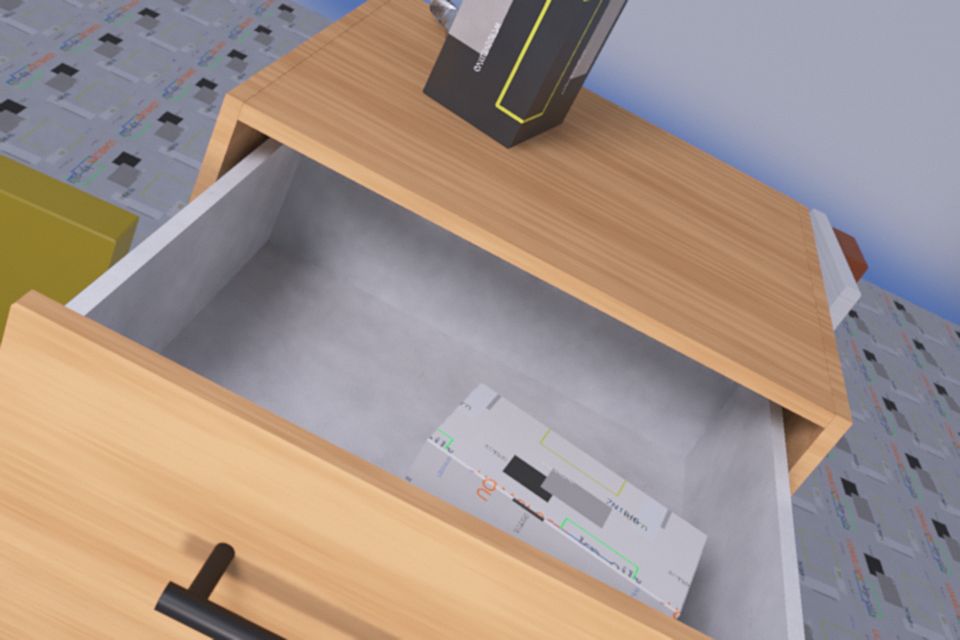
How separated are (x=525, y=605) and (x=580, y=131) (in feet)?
1.32

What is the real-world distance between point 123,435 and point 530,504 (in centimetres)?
17.9

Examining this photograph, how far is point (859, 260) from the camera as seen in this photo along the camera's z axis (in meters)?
2.40

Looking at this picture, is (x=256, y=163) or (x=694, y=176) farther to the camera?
(x=694, y=176)

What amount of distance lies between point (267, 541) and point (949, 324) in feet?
18.69

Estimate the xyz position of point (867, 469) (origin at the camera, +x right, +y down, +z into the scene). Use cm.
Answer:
(141.9, 54.7, 377.3)

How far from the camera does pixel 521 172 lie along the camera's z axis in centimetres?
59.0

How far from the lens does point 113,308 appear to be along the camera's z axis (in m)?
0.42

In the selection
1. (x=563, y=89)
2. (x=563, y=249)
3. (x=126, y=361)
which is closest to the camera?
(x=126, y=361)

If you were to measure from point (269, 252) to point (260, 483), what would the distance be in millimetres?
314

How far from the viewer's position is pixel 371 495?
1.150 feet

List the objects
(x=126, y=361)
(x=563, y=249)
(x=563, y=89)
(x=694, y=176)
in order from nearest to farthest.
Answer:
(x=126, y=361) → (x=563, y=249) → (x=563, y=89) → (x=694, y=176)

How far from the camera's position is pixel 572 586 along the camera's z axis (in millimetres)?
354

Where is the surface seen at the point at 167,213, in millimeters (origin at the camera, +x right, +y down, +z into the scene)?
(-943, -321, 3109)

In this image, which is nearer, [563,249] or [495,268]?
[563,249]

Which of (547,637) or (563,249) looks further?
(563,249)

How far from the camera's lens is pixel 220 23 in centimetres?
439.9

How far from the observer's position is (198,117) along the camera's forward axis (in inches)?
144.23

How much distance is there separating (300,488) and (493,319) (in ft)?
1.02

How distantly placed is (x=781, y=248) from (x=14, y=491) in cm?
48.9

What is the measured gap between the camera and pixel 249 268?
2.058 feet

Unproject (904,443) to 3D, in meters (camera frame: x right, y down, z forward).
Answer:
(1.681, 0.489, 4.080)

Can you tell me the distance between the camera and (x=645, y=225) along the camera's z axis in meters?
0.61
